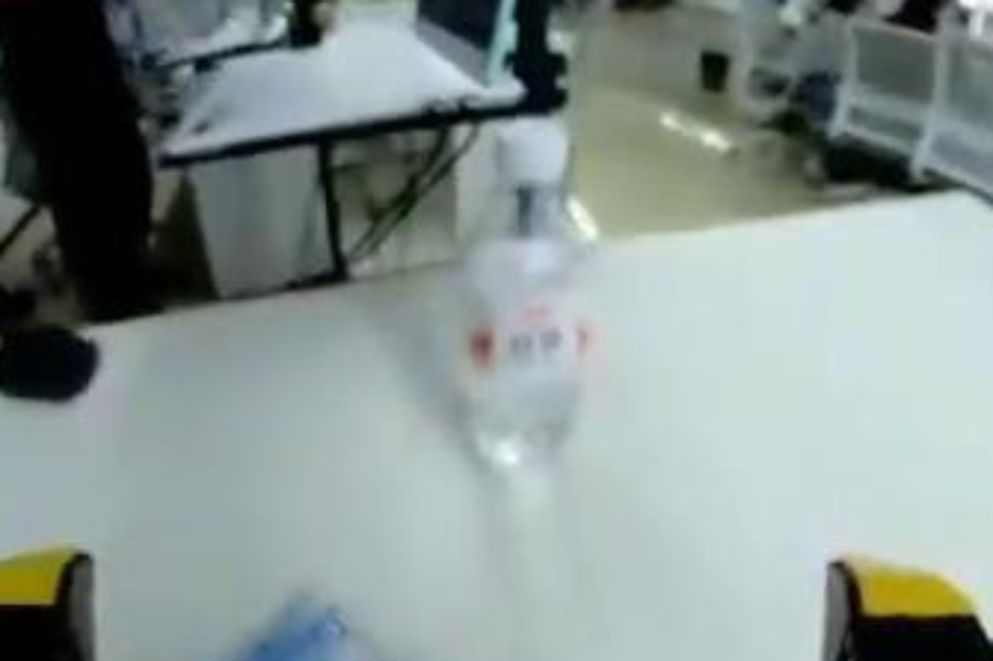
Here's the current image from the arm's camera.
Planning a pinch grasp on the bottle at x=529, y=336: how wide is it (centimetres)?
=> That'd be about 4.8cm.
